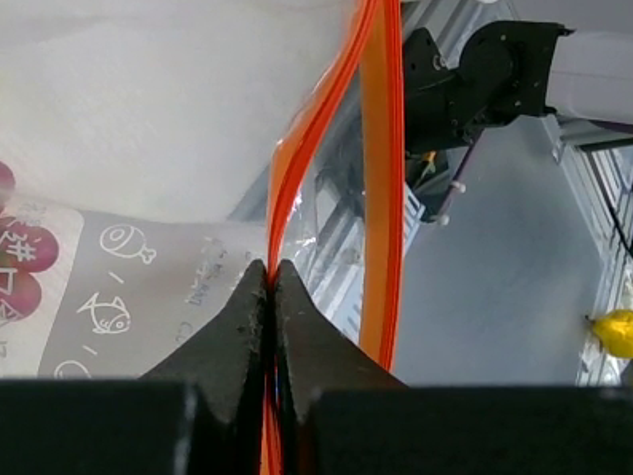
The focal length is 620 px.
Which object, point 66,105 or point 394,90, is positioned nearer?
point 394,90

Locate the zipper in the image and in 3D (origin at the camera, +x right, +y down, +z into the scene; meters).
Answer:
[375,53], at (0.015, -0.047, 0.158)

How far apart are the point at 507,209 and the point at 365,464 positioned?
0.672 meters

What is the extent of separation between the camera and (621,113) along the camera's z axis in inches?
16.08

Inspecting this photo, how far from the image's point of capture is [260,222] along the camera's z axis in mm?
409

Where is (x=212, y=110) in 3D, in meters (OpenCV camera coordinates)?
(-0.069, -0.084, 0.406)

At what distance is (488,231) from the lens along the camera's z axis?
640mm

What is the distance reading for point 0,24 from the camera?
0.936 ft

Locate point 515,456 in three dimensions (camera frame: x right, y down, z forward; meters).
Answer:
(0.010, 0.011, 0.034)

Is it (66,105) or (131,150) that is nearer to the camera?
(66,105)

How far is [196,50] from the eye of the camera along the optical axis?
1.304 feet

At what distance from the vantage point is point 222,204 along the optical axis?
39.7 cm

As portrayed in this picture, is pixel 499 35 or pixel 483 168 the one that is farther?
pixel 483 168

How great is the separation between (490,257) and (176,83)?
1.260 feet

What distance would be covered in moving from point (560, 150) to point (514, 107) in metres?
0.390

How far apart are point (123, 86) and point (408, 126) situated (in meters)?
0.232

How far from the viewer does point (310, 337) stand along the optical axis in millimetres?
99

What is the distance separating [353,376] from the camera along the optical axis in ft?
0.274
